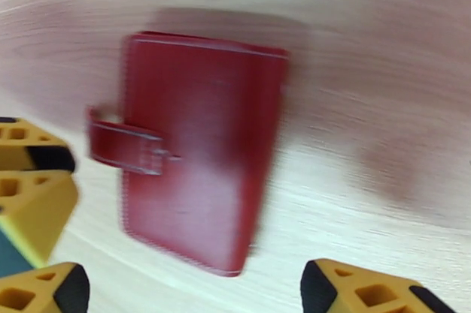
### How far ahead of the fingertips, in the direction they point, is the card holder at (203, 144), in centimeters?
About 5.5 cm

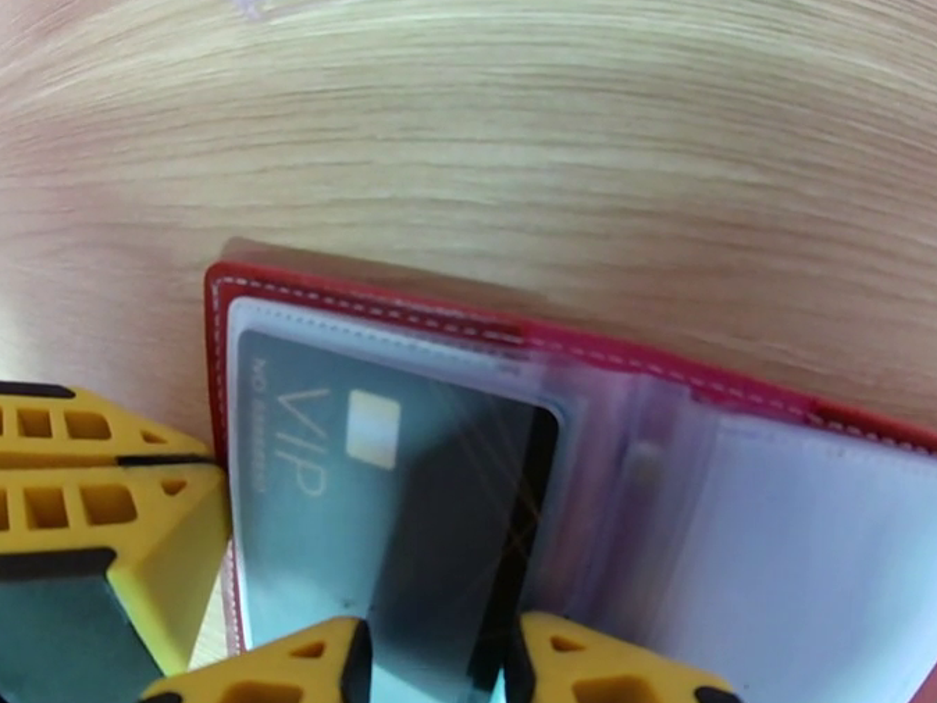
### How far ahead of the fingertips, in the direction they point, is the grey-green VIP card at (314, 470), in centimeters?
About 1.6 cm

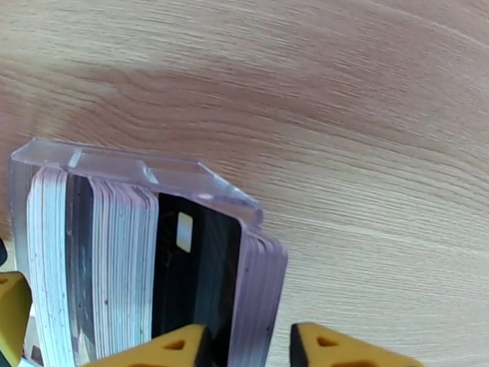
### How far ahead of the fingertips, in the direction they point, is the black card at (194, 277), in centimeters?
About 1.6 cm

